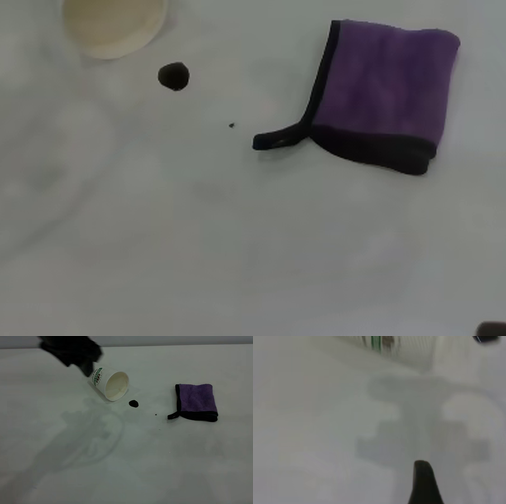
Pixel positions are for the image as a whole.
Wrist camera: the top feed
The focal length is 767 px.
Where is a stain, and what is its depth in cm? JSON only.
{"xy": [172, 76], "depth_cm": 63.7}
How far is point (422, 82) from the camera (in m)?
0.589
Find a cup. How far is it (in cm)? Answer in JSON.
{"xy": [107, 5], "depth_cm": 65.9}
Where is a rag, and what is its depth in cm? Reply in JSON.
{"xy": [384, 95], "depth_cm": 58.9}
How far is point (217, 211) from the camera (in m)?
0.562
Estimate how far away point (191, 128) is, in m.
0.606
